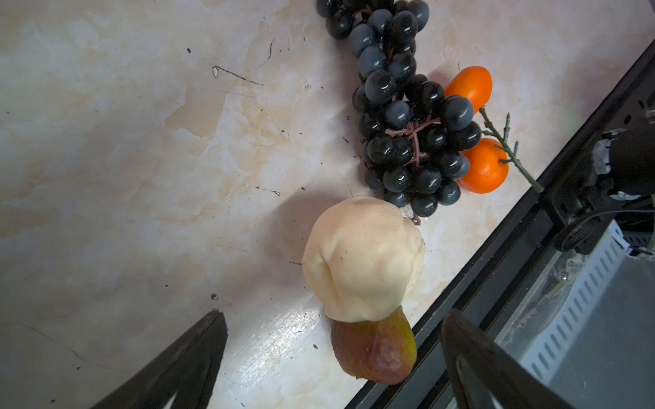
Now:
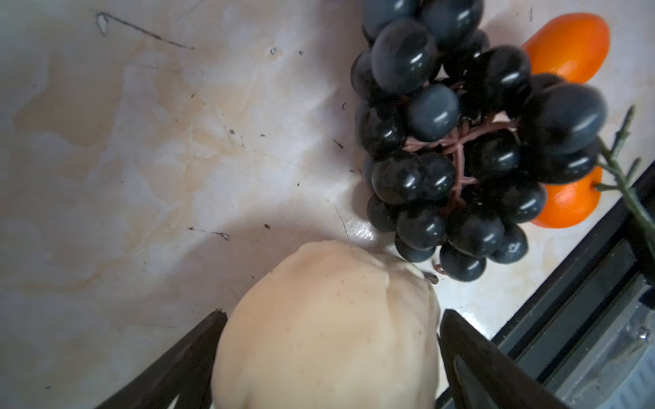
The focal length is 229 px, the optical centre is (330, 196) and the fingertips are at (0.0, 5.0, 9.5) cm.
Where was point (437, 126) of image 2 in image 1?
[400, 120]
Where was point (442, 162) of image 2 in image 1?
[405, 142]
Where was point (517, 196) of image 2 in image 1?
[447, 159]
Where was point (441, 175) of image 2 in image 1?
[405, 149]
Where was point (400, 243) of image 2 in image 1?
[386, 191]
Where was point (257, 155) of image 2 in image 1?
[297, 145]
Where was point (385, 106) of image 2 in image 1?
[373, 112]
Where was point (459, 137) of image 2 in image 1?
[414, 129]
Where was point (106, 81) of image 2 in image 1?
[215, 101]
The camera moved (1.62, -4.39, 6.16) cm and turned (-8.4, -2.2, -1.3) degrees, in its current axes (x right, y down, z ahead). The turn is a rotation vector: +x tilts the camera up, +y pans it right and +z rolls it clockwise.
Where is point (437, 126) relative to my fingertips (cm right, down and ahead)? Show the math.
Match in image 1: (400, 120)
Lens distortion: small, but non-square pixels can throw off triangulation
Estimated depth ≈ 7.6 cm
Right of the camera ≈ 3.5 cm
Down from the camera ≈ -2.1 cm
Offset = (right, down, depth) - fingertips = (3.5, -2.1, 7.6) - (0.0, 5.0, 9.5) = (3.5, -7.1, -1.9) cm
Would closing now pinch that exact spot? no
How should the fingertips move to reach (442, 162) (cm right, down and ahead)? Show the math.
Match in image 1: (405, 142)
Lens distortion: small
With the camera's turn undone = (405, 142) rotated by (8.4, 2.2, 1.3) degrees = (420, 106)
Shift in y = 106 - 162 = -56 px
Pixels from centre = 106 - 196 = -90 px
Depth = (focal length * move down - pixels from centre * move ahead) / shift = (229 * (-4.39) - (-90) * 6.16) / (-56) = (-1005.31 - (-554.4)) / (-56) = -450.91 / (-56) = 8.1 cm
Right of the camera = (x - centre x) * depth / focal length = (442 - 330) * 8.1 / 229 = 4.0 cm
Down from the camera = (y - centre y) * depth / focal length = (162 - 196) * 8.1 / 229 = -1.2 cm
Offset = (right, down, depth) - fingertips = (4.0, -1.2, 8.1) - (0.0, 5.0, 9.5) = (4.0, -6.2, -1.4) cm
Would closing now pinch that exact spot? no
